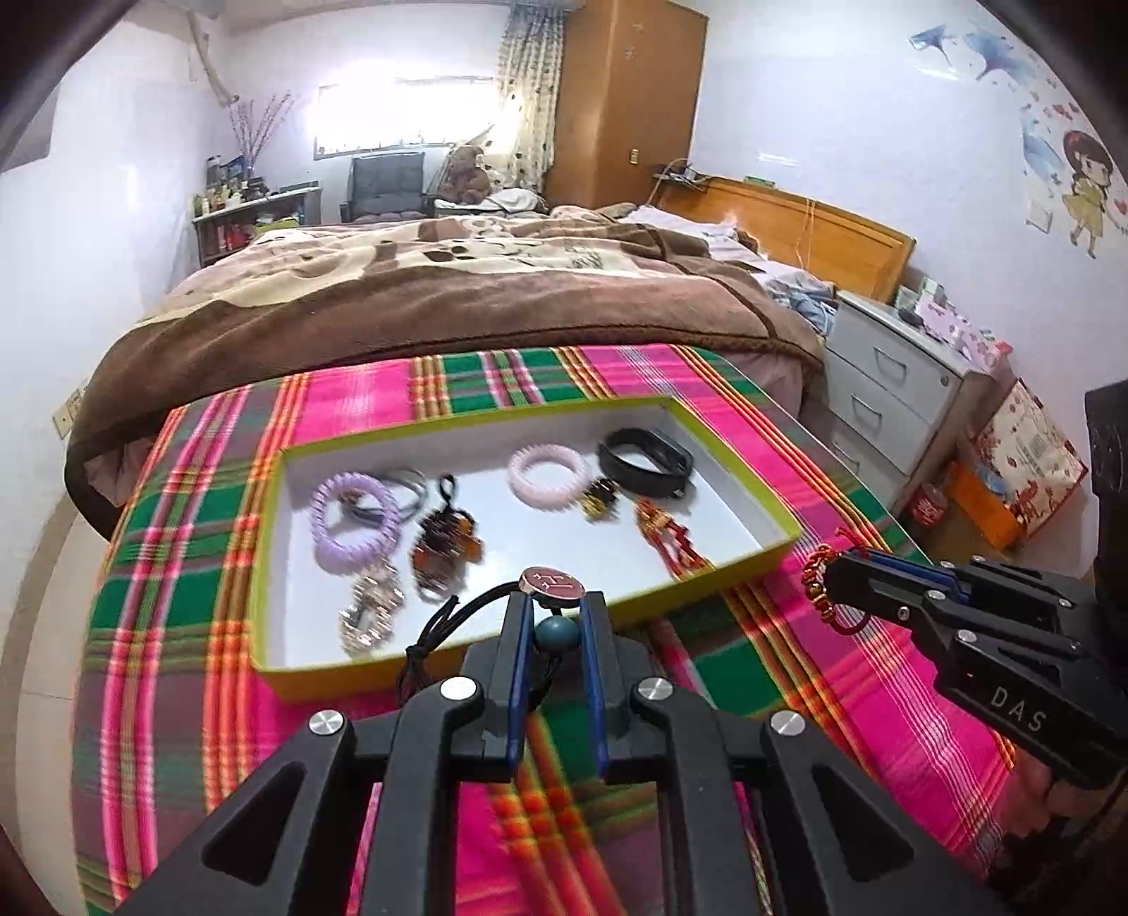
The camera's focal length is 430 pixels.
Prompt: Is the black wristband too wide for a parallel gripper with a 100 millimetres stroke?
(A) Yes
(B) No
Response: (B) No

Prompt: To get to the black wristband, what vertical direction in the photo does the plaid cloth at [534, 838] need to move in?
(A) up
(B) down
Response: (A) up

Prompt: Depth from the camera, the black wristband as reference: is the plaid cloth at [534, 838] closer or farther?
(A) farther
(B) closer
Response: (B) closer

